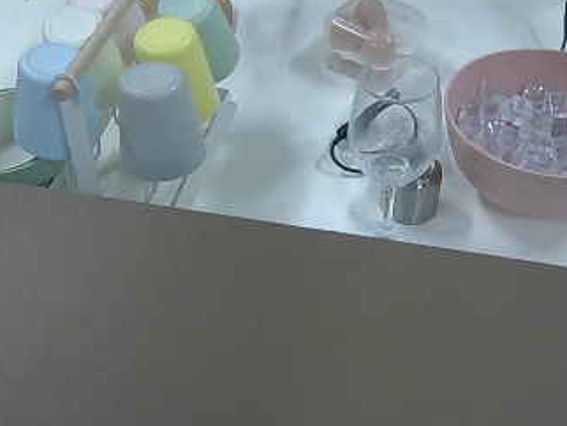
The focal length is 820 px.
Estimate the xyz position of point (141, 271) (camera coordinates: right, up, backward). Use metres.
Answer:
(-0.104, -0.043, -0.612)

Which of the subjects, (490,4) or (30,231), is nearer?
(30,231)

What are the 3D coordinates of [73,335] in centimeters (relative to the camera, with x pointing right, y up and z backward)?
(-14.4, -8.4, -57.4)

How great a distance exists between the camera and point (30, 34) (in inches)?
40.52

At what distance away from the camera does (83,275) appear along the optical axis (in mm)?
612

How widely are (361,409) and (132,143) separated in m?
0.307

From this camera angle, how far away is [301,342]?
1.848 ft

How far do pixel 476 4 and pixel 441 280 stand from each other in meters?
0.591

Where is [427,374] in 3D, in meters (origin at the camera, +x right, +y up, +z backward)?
(0.096, -0.108, -0.542)

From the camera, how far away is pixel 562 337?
0.559 m

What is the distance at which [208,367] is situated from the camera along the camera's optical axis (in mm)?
552

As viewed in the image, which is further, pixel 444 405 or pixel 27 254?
pixel 27 254

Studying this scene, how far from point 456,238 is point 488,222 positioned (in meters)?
0.039

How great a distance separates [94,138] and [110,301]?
0.660 feet

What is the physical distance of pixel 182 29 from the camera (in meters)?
0.738

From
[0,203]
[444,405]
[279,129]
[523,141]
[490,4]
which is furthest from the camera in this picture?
[490,4]

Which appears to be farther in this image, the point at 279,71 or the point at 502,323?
the point at 279,71

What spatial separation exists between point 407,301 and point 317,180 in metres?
0.271

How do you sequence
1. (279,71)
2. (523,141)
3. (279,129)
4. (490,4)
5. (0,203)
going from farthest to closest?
(490,4)
(279,71)
(279,129)
(523,141)
(0,203)

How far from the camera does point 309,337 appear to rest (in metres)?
0.566

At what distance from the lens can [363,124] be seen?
636 millimetres

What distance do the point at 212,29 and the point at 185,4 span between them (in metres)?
0.033

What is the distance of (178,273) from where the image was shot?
61.1 cm
